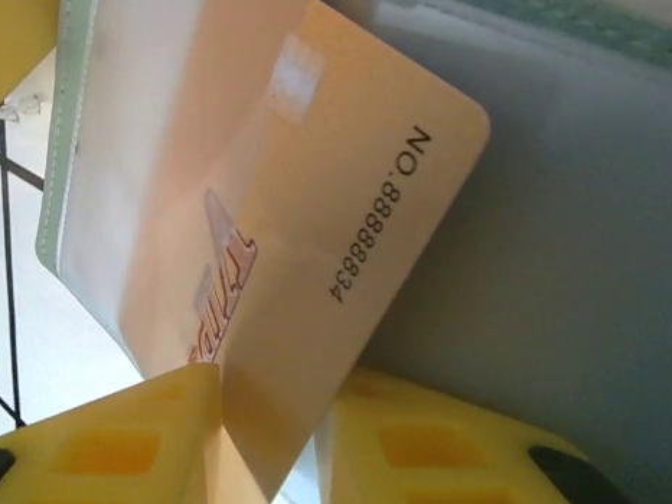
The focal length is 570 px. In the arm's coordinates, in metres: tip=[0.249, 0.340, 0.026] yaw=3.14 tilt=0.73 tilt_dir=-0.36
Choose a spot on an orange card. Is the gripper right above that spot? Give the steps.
Orange card: pixel (342, 202)
Spot straight below the gripper: (267, 389)
Gap right in the image ≈ 0.018 m
Gap up in the image ≈ 0.036 m
Image right, in the arm's axes = (cos(yaw), sin(yaw)) = (cos(3.14), sin(3.14)) = (-1.000, 0.002)
Image up, in the arm's axes = (-sin(yaw), cos(yaw)) = (-0.002, -1.000)
Move = gap right × image right + gap up × image up = 0.018 × (-1.000, 0.002) + 0.036 × (-0.002, -1.000) = (-0.018, -0.036) m
New position = tip + move = (0.249, 0.340) + (-0.018, -0.036) = (0.231, 0.304) m
Length of the move = √((-0.018)² + (-0.036)²) = 0.040 m
Lined up (within 0.02 m)? 0.040 ≥ 0.02, so no
